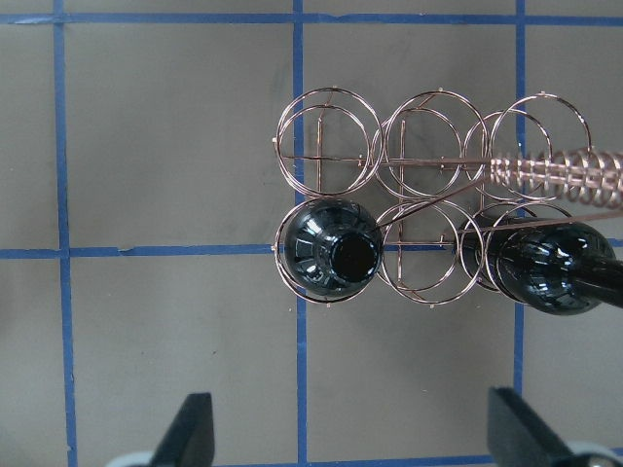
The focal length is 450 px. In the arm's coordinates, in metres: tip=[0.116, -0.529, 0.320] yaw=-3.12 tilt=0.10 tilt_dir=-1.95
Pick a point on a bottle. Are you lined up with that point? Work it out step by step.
Bottle: pixel (347, 265)
Where the gripper would land: (314, 289)
Gap right in the image ≈ 0.007 m
Gap up in the image ≈ 0.044 m
Image right, in the arm's axes = (cos(yaw), sin(yaw)) = (cos(-3.12), sin(-3.12)) = (-1.000, -0.022)
Image up, in the arm's axes = (-sin(yaw), cos(yaw)) = (0.022, -1.000)
Move = gap right · image right + gap up · image up = 0.007 · (-1.000, -0.022) + 0.044 · (0.022, -1.000) = (-0.006, -0.044) m
Target = tip + move = (0.116, -0.529) + (-0.006, -0.044) = (0.110, -0.573) m
Distance to move = √((-0.006)² + (-0.044)²) = 0.044 m
Lined up (within 0.02 m)? 0.044 ≥ 0.02, so no
